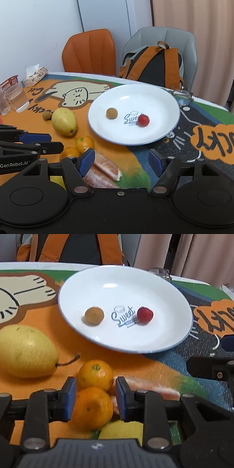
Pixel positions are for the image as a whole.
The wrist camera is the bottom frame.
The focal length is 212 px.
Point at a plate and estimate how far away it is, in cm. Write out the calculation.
Location: (179, 310)
Endpoints: (58, 292), (192, 325)
Apparent span = sqrt((192 - 58)**2 + (325 - 292)**2) = 138 px
Real span ~ 20.4 cm
Distance = focal length * real span / apparent span = 212 * 20.4 / 138 = 31.3 cm
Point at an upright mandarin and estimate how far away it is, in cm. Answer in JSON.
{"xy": [91, 407], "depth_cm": 19.5}
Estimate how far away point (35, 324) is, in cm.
31.8
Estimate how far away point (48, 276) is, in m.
0.417
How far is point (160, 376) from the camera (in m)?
0.270
